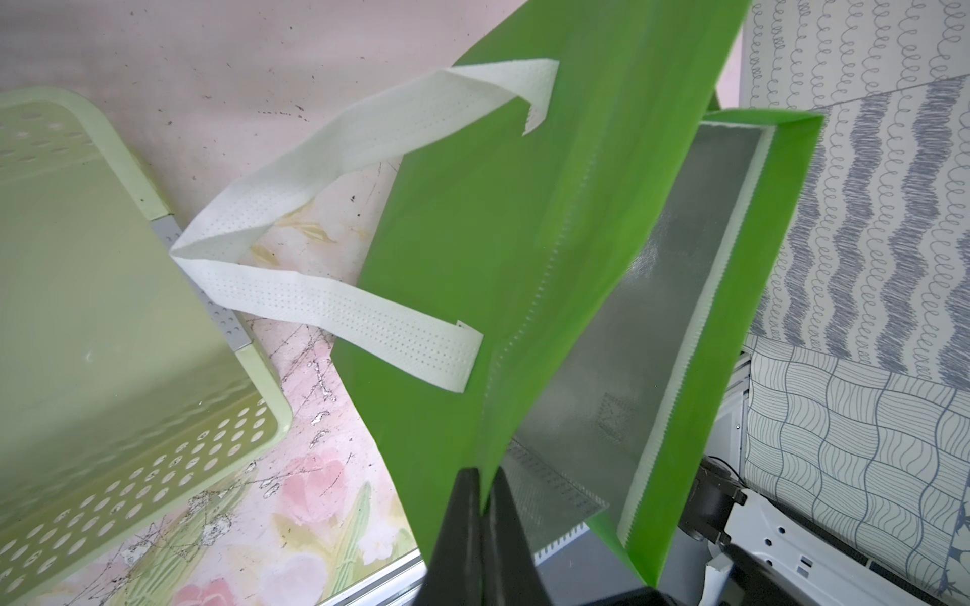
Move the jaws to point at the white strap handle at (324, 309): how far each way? Left: 6.4 centimeters, then up: 2.0 centimeters
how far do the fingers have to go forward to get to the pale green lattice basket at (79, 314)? 14.2 centimeters
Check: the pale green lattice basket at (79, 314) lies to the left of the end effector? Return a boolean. True
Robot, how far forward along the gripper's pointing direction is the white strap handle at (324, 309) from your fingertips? 6.1 centimeters
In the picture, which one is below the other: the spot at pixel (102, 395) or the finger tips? The finger tips
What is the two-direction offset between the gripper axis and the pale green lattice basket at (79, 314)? Left: 27.7 centimeters, then down: 2.9 centimeters
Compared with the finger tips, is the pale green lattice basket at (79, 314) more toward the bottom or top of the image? Top
